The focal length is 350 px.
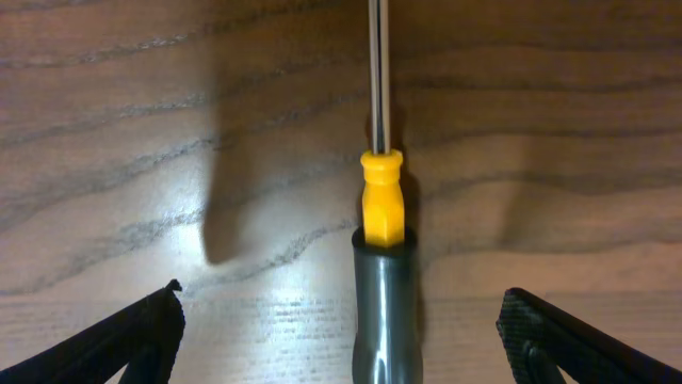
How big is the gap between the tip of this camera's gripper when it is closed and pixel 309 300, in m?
0.023

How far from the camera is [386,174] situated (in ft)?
0.286

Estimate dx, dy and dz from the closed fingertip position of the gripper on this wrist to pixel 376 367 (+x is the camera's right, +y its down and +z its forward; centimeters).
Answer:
(1.2, 2.0, 1.1)

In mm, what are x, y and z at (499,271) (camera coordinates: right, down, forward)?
(53, 26, 112)

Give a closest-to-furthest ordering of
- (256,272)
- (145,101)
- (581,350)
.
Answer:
(581,350)
(145,101)
(256,272)

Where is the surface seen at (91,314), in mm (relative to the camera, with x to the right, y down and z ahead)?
(-85, 42, 117)

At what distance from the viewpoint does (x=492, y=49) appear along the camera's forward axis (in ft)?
0.277

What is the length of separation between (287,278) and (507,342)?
0.216 feet

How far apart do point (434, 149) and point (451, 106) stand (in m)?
0.012

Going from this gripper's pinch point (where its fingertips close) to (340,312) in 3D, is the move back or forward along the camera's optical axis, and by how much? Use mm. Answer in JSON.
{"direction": "forward", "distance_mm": 24}

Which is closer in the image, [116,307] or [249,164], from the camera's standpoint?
[249,164]

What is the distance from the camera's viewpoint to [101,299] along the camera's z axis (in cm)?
11.5

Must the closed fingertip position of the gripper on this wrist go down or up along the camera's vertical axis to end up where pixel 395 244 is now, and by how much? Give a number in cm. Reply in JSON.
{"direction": "up", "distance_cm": 2.0}

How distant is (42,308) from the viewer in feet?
0.381

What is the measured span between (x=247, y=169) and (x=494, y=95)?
0.069 metres

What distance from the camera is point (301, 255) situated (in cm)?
10.9

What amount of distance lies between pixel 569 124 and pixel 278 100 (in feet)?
0.255

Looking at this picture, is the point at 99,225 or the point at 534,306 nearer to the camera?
the point at 534,306

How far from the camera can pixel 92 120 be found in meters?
0.090

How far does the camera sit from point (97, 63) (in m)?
0.084

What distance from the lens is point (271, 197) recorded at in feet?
0.328

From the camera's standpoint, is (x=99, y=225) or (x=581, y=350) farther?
(x=99, y=225)

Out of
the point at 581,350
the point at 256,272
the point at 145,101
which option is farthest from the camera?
the point at 256,272

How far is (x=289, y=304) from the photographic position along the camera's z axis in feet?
0.383

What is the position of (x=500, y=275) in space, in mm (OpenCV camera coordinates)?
(53, 28, 113)

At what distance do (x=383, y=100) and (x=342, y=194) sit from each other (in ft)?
0.094

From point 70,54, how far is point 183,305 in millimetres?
80
